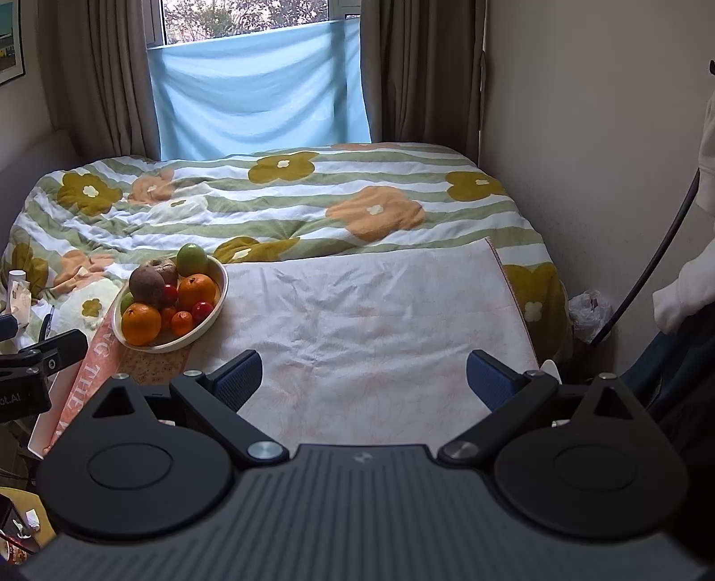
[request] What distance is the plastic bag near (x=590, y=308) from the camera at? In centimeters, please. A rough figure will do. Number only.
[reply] 77
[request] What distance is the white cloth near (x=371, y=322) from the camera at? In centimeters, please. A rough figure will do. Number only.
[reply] 44
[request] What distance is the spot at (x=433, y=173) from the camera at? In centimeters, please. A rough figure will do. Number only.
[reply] 117
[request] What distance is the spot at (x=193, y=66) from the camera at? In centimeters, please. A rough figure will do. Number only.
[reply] 126
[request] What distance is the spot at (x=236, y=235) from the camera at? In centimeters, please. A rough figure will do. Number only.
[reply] 93
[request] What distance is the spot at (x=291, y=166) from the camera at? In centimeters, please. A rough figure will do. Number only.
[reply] 119
